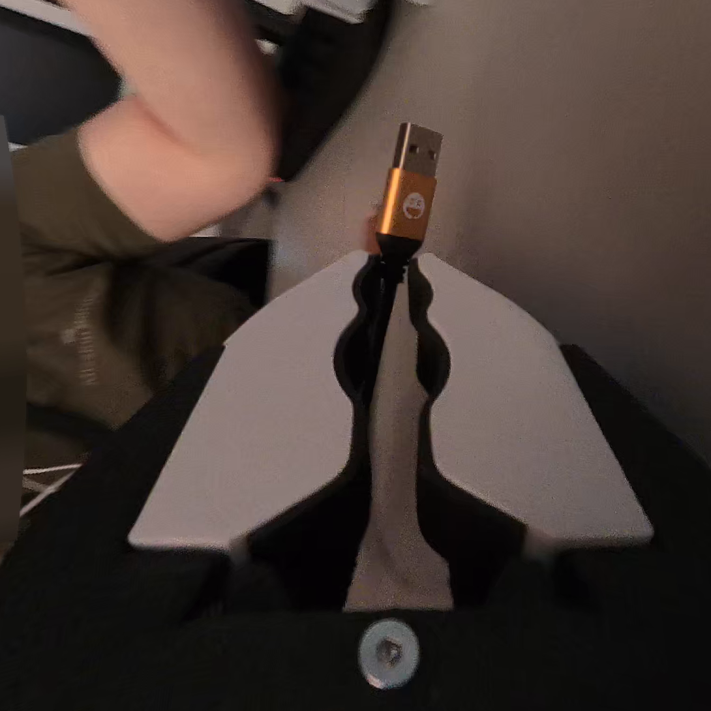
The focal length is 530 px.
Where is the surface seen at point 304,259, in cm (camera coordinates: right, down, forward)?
(-3.1, -6.4, 33.0)

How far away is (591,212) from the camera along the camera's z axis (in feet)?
0.416

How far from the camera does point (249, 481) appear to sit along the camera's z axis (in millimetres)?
76

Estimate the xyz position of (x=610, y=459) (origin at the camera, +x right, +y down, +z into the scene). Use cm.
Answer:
(3.6, 1.4, 7.4)

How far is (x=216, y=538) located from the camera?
0.069 meters

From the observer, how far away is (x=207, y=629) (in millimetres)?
58

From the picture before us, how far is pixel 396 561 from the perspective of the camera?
191 mm

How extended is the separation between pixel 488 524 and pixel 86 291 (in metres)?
0.430

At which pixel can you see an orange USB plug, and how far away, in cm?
(409, 186), 13.4 cm

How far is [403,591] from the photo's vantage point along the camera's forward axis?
7.30 inches

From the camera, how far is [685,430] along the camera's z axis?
0.102 metres

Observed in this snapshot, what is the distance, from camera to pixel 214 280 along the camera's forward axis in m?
0.522
